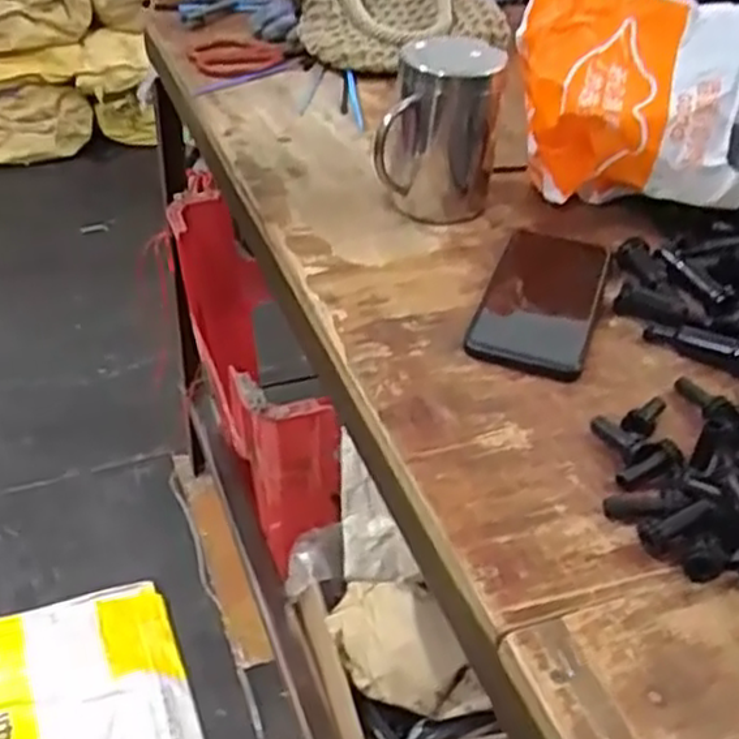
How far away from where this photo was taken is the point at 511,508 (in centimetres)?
45.0

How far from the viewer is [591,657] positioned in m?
0.387

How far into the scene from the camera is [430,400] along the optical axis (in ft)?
1.682

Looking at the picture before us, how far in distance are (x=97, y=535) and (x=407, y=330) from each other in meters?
0.898

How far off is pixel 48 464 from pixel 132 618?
0.329 meters

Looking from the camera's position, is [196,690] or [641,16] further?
[196,690]

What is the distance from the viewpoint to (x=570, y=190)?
68.7 centimetres

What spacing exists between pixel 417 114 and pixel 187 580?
33.19 inches

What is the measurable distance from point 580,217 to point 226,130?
318mm

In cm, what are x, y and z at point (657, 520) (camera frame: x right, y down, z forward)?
(14.4, 7.6, 43.7)

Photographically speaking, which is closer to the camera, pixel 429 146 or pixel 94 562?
pixel 429 146

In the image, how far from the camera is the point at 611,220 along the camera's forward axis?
688 mm

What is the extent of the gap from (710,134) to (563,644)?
386mm

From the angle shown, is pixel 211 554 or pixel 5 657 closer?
pixel 5 657

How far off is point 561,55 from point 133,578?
0.941m

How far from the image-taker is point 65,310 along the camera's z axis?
1.687 m

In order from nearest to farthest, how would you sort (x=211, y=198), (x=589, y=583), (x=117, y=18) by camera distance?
1. (x=589, y=583)
2. (x=211, y=198)
3. (x=117, y=18)

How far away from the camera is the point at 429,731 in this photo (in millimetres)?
915

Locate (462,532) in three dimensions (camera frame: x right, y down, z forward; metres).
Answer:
(0.046, 0.081, 0.435)

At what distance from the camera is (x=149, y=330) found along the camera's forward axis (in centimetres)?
160.2

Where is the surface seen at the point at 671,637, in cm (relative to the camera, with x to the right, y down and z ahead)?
(13.8, 12.2, 39.7)

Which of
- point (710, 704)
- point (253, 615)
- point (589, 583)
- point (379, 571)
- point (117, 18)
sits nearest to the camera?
point (710, 704)

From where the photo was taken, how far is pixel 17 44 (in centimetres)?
197.2
